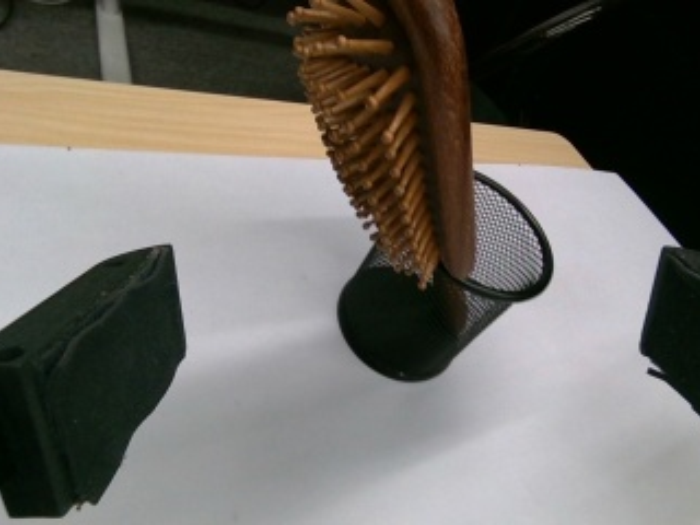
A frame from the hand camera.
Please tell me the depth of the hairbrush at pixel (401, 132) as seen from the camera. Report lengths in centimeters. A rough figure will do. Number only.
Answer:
12
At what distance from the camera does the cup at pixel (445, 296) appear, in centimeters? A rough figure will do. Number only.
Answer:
22
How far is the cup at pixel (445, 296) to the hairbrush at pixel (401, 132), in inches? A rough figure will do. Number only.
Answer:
5
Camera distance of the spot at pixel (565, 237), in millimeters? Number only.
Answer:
447
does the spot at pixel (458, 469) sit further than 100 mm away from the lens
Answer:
Yes.
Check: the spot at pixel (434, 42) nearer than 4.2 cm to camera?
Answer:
No.
